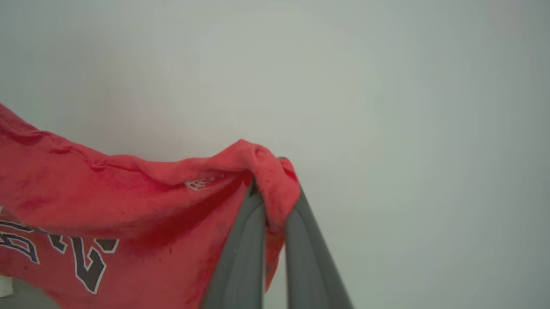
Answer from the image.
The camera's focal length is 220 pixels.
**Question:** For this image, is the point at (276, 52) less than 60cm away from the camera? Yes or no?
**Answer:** Yes

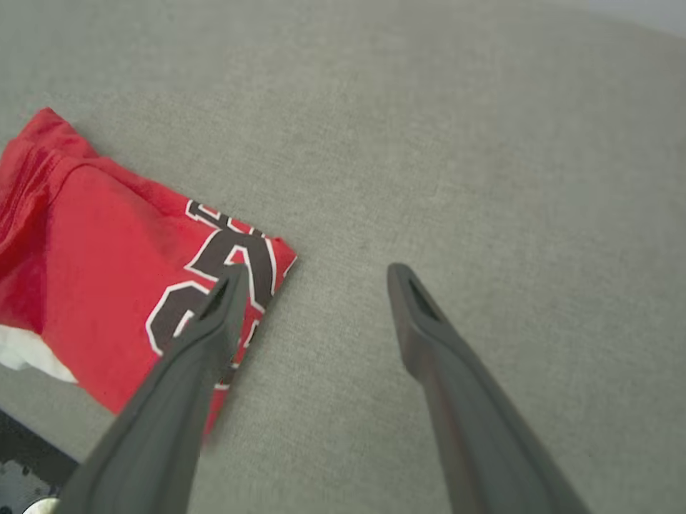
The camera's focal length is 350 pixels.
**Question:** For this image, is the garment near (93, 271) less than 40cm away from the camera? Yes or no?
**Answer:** Yes

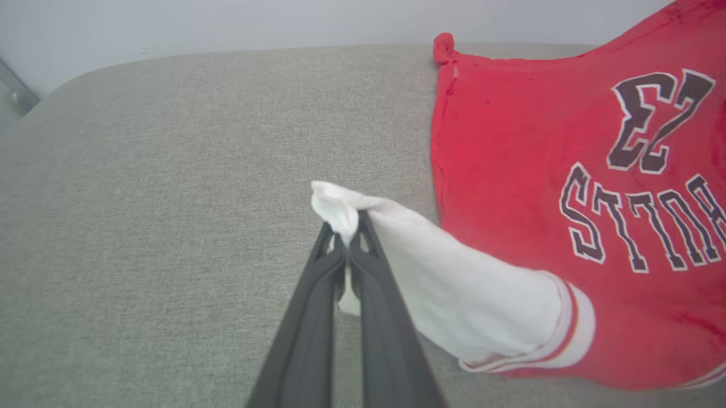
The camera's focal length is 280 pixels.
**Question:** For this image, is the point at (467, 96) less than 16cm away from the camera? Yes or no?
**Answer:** No

